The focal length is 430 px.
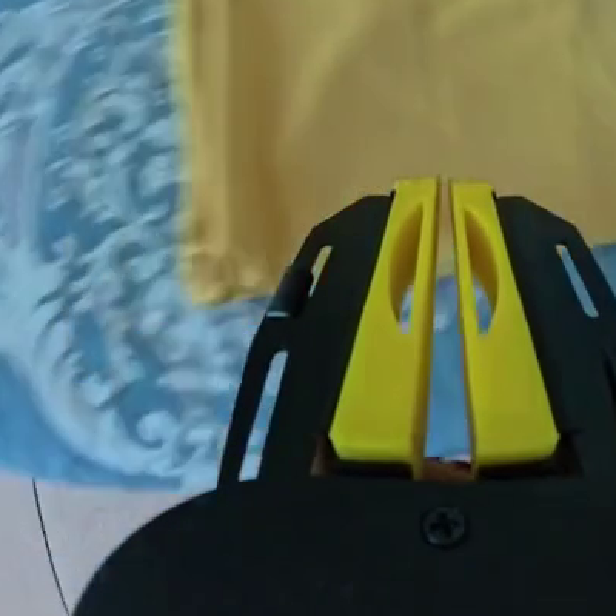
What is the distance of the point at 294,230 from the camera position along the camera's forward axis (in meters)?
0.48

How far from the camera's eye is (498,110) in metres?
0.52

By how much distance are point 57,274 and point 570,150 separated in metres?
0.70

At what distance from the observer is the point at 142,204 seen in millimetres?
458

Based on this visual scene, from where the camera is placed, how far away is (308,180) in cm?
48.4

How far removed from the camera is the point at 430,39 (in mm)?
501

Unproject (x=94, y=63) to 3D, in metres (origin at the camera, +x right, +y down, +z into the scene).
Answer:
(-0.273, -0.262, 0.444)

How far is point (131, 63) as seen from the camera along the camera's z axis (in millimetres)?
453

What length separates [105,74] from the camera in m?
0.45

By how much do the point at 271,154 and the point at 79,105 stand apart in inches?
9.35

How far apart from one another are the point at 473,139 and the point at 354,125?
0.17m

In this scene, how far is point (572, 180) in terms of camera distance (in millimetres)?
538

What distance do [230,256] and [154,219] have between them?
0.318 feet

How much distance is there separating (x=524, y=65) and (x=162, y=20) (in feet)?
1.72

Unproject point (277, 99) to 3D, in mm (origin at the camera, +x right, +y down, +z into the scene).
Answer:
(-45, -238, 474)

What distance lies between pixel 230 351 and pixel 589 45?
0.75m

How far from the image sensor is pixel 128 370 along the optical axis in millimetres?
449

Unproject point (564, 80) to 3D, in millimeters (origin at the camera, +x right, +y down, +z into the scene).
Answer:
(398, -355, 535)
